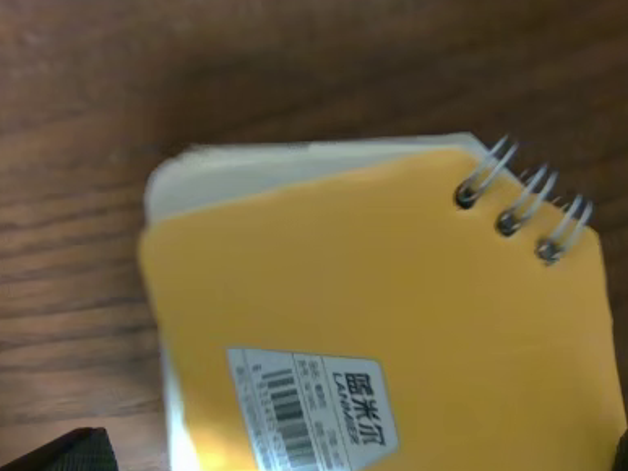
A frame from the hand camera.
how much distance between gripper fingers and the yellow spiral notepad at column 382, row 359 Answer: About 2.1 centimeters.
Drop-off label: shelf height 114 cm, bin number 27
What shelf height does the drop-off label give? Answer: The label gives a shelf height of 114 cm.
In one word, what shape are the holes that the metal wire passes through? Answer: Round
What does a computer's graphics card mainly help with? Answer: Drawing images on screen
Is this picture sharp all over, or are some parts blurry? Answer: Much of it is soft and blurry, especially the wooden surface in the background.
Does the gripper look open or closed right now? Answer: It looks open.
